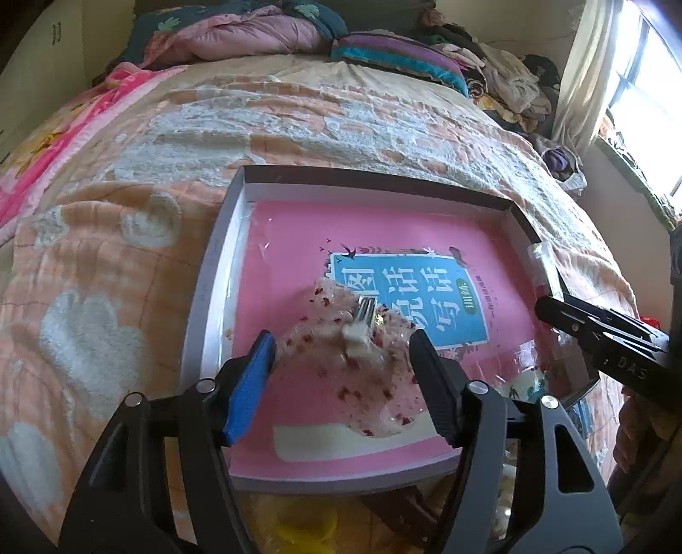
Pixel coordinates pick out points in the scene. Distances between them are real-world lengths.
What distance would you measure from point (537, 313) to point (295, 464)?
18.7 centimetres

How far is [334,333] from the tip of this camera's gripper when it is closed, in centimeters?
0.8

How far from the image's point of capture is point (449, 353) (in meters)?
0.17

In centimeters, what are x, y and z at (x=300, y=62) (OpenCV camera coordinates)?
(-14.5, -76.9, 72.9)

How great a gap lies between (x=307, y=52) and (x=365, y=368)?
1236 mm

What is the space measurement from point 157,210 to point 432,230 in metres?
0.26

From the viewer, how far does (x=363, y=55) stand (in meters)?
0.77

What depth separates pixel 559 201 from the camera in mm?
394

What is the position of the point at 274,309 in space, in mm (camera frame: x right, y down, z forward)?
(-44, 25, 171)

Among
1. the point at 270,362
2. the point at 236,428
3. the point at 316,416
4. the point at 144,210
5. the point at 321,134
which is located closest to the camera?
the point at 236,428

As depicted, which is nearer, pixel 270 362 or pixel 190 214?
pixel 270 362

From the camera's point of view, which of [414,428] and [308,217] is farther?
[308,217]

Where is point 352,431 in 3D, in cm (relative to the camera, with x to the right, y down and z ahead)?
(0.7, 9.0, 12.9)

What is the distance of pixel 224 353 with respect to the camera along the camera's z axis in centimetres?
14.5

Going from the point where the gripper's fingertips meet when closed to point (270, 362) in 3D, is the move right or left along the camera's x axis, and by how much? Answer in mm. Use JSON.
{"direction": "left", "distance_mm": 30}

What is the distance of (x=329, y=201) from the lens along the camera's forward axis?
0.24m

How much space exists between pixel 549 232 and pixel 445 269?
25.5 cm

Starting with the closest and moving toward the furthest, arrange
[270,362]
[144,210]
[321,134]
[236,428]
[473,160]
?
[236,428]
[270,362]
[144,210]
[321,134]
[473,160]

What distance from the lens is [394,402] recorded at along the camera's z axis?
12.3 centimetres

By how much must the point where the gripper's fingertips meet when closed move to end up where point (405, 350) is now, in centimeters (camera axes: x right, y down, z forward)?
(3.5, 0.7, 0.2)

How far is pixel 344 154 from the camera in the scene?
11.65 inches

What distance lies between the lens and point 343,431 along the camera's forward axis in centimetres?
12.9

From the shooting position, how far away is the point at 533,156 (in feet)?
1.73

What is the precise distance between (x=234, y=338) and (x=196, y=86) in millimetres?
631

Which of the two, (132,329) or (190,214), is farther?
(190,214)

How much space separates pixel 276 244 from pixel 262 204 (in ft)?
0.16

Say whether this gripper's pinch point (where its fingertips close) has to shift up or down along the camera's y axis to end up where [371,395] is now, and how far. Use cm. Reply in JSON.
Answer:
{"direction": "down", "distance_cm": 2.9}
